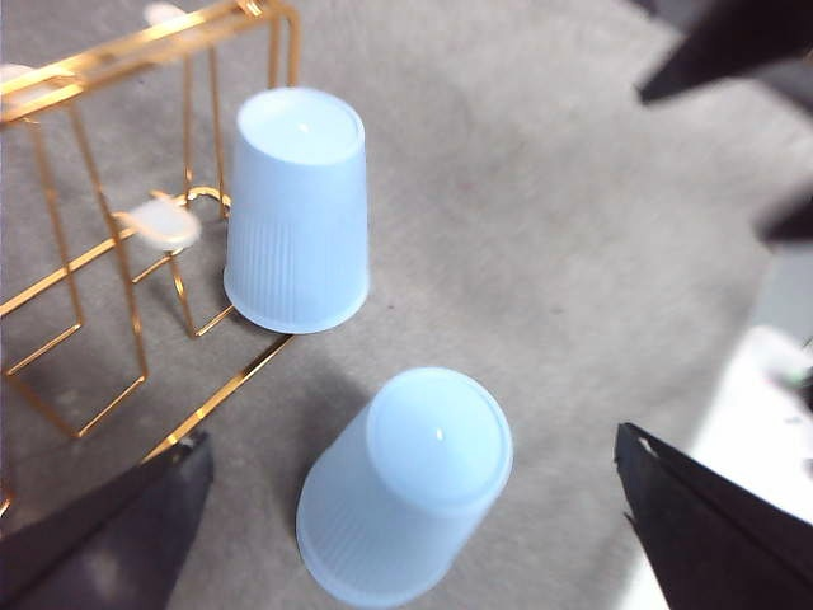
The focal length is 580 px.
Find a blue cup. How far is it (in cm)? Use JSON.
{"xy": [297, 276], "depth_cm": 29.4}
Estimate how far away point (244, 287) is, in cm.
30.9
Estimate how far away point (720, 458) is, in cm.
40.1
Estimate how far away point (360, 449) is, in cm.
21.2
